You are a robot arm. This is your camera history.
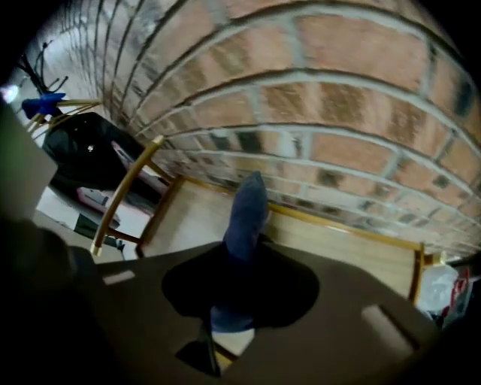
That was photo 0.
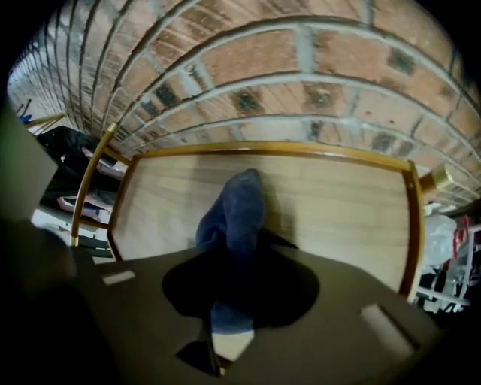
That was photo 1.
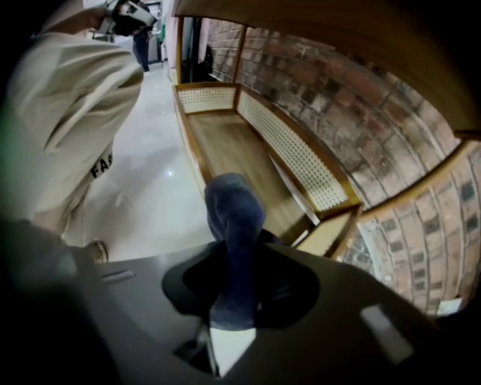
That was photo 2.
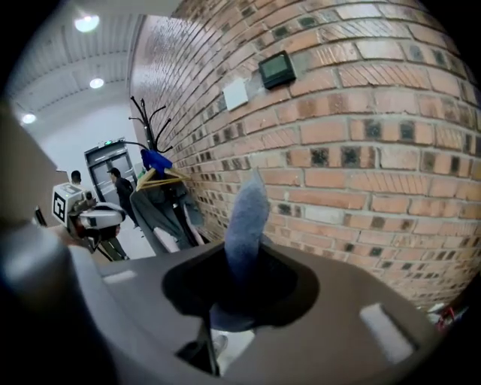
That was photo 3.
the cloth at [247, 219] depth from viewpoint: 9 centimetres.
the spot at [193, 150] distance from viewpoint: 64 centimetres.
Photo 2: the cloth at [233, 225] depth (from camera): 10 centimetres.
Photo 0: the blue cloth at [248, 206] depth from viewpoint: 10 centimetres.
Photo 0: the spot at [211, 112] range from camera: 16 centimetres.
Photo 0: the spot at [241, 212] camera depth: 10 centimetres.
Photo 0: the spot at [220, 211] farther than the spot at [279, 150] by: 7 centimetres.
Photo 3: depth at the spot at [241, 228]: 9 centimetres.
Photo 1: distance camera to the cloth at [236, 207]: 10 centimetres.
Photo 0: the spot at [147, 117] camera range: 24 centimetres.
